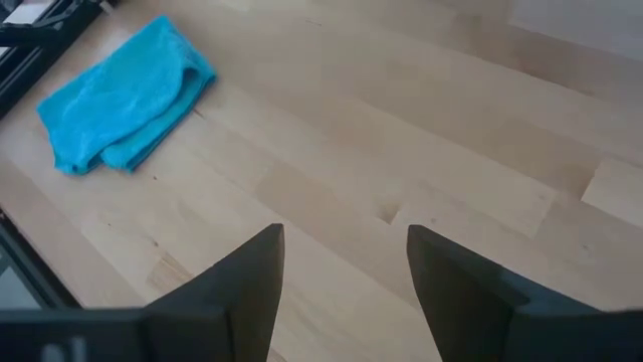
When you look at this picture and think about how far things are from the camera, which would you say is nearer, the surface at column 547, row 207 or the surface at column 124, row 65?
surface at column 547, row 207
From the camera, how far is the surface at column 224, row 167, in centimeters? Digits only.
34.9
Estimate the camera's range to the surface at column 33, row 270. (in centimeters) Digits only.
36.1
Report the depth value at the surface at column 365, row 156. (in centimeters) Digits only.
31.2
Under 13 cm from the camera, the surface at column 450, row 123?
no
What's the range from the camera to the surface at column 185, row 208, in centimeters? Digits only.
34.3
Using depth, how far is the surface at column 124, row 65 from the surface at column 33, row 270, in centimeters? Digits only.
27.4
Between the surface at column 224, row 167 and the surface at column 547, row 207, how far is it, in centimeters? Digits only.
29.9
